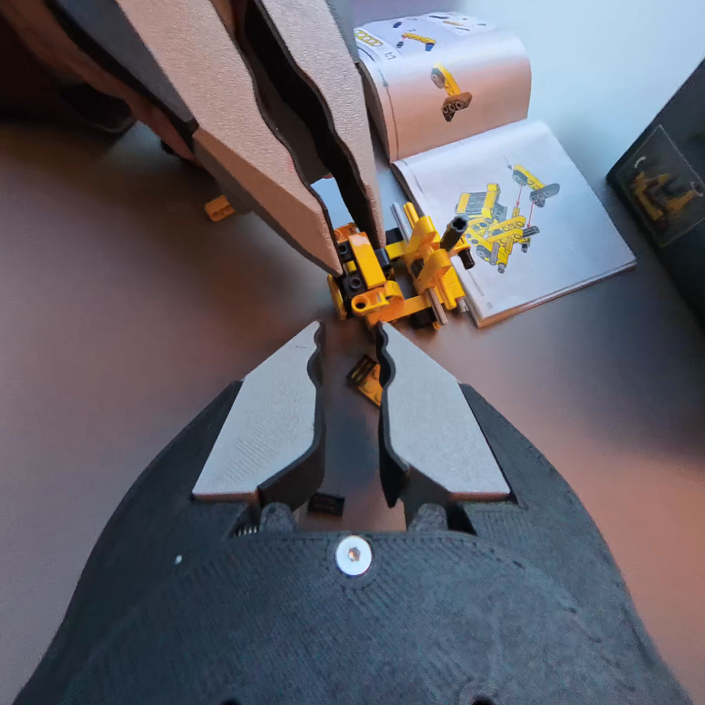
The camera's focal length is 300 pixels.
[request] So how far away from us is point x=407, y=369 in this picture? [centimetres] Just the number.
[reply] 10.1
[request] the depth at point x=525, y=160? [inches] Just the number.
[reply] 7.4
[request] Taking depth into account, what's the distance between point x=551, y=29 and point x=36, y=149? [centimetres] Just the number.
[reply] 37.6
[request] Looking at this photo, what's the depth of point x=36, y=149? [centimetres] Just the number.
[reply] 19.5
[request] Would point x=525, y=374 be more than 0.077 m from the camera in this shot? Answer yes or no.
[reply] Yes
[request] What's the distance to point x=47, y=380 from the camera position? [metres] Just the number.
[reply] 0.154
